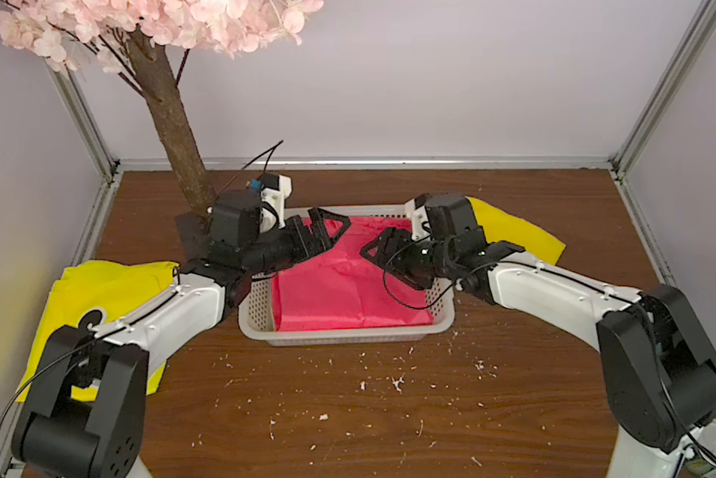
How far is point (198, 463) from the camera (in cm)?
84.0
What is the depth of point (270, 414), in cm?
87.8
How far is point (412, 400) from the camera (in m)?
0.890
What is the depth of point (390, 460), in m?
0.832
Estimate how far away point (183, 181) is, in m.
0.971
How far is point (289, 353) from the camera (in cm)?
94.0
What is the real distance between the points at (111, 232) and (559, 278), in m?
0.891
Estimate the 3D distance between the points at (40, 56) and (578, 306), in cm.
74.5
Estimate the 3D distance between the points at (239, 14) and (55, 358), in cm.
33.7
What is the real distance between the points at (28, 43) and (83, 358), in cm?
47.2
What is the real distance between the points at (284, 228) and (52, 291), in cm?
52.3
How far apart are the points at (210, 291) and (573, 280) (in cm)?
41.2
